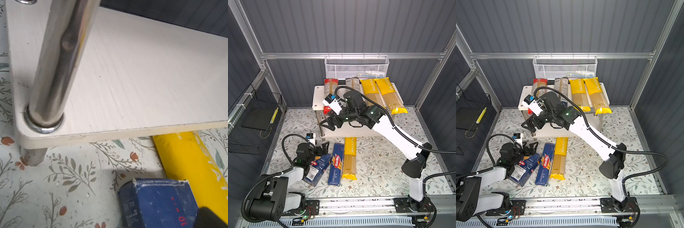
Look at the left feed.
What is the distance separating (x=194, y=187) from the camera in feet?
0.757

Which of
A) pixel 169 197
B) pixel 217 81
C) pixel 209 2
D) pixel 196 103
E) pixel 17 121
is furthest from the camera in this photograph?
pixel 209 2

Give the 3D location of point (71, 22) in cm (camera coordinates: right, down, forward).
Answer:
(-2.0, -3.9, 8.8)

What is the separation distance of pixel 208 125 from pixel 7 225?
228mm

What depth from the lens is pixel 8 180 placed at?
0.173 metres

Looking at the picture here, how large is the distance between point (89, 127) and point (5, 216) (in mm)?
95

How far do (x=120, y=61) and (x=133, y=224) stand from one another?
158 mm

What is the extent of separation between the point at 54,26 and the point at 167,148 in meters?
0.204

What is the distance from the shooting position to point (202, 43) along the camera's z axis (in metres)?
0.386

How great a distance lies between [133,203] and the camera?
0.188 m

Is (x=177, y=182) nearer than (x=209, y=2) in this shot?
Yes

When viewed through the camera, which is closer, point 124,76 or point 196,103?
point 124,76

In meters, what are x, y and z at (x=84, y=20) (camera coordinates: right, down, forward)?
(-0.013, -0.040, 0.088)

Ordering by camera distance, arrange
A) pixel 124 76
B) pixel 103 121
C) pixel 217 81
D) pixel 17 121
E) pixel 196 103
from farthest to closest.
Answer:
pixel 217 81
pixel 196 103
pixel 124 76
pixel 103 121
pixel 17 121

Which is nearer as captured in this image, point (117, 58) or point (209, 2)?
point (117, 58)

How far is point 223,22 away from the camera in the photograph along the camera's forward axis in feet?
2.280

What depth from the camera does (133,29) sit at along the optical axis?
0.300 meters

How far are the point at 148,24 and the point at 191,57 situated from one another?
8.5cm

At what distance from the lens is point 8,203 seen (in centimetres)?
16.4

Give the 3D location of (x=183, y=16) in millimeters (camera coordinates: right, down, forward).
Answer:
(207, -277, 616)

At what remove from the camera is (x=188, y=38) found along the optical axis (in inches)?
14.57

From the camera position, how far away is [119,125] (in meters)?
0.179

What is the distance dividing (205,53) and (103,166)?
268mm
